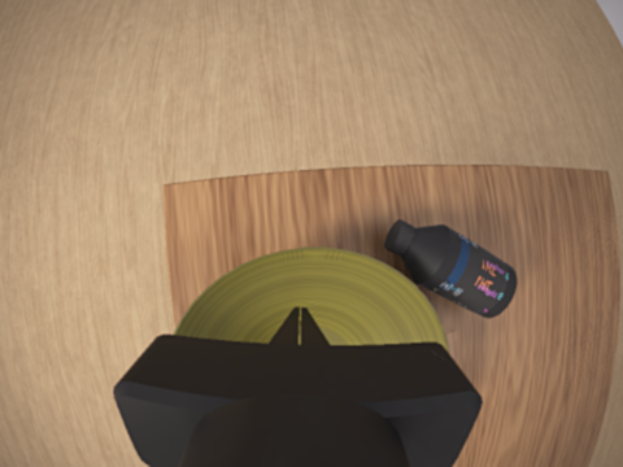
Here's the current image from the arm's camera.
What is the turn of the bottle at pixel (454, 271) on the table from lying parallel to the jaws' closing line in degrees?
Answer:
24
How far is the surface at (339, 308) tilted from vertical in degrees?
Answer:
51
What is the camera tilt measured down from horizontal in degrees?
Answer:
81
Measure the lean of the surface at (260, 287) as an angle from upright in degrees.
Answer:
48
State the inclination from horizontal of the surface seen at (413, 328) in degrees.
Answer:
43
